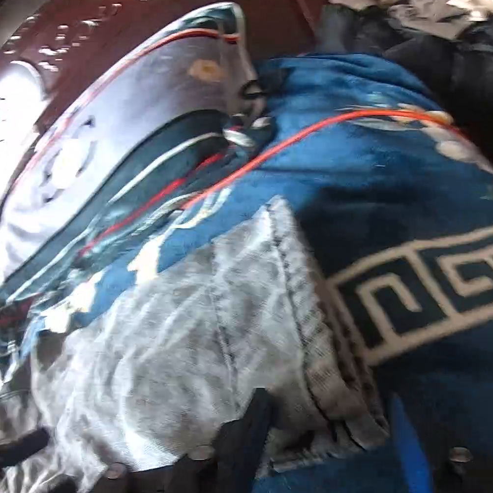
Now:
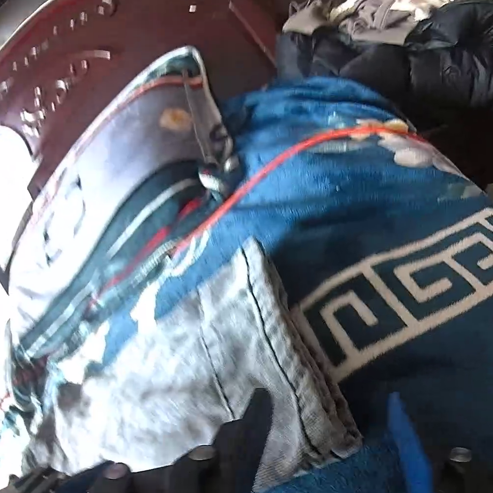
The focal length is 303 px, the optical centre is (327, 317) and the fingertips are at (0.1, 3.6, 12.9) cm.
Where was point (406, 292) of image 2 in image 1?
[448, 283]
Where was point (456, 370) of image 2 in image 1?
[491, 370]
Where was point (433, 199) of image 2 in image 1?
[475, 196]
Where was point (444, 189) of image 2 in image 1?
[485, 188]
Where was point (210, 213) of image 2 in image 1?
[232, 170]
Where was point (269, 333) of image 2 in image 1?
[293, 290]
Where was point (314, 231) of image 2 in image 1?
[353, 204]
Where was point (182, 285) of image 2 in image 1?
[192, 238]
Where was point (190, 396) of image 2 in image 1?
[189, 351]
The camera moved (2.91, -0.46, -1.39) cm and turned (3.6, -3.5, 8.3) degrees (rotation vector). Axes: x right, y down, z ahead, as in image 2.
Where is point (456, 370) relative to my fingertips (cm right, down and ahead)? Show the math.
Same point in image 1: (491, 370)
Lens distortion: too large to triangulate
Estimated depth: about 14.3 cm
Right of the camera: about 6.5 cm
Down from the camera: about 2.7 cm
From the fingertips = (right, down, depth) - fingertips = (6.5, 2.7, 14.3) - (0.1, 3.6, 12.9) = (6.4, -0.9, 1.4) cm
Between the fingers? no
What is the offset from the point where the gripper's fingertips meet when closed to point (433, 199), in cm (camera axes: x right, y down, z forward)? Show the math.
Same point in image 1: (475, 196)
Lens distortion: too large to triangulate
Estimated depth: about 20.4 cm
Right of the camera: about 7.9 cm
Down from the camera: about -8.8 cm
From the fingertips = (right, down, depth) - fingertips = (7.9, -8.8, 20.4) - (0.1, 3.6, 12.9) = (7.8, -12.4, 7.5) cm
Between the fingers? no
